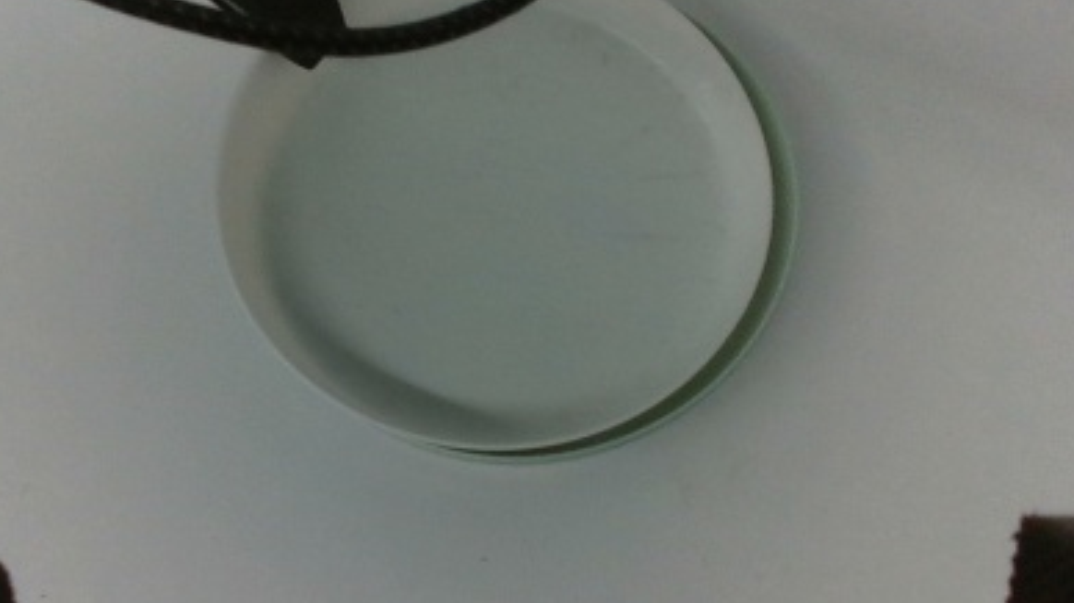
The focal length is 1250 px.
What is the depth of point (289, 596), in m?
0.405
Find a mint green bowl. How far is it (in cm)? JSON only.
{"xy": [770, 286], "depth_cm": 41.9}
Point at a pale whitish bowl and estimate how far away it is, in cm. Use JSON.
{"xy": [519, 206], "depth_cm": 44.3}
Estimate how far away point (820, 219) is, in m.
0.430
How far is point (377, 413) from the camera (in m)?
0.410
